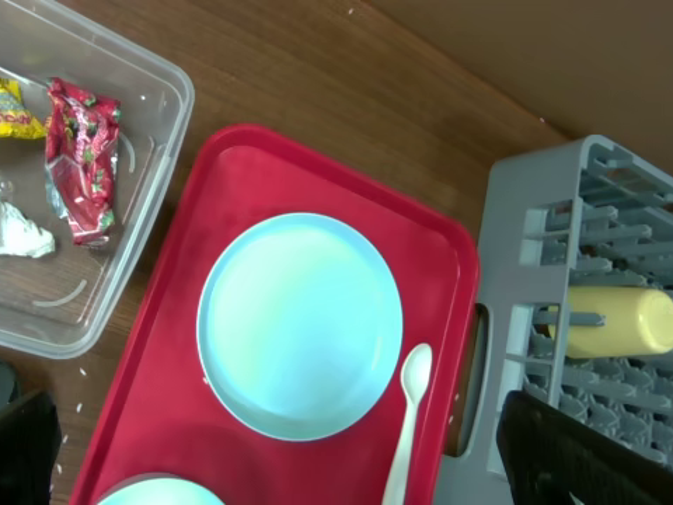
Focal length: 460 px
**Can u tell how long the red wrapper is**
110 mm.

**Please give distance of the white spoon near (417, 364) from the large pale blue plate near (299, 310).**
127 mm.

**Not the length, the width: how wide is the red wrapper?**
45 mm.

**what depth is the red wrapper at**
330 mm.

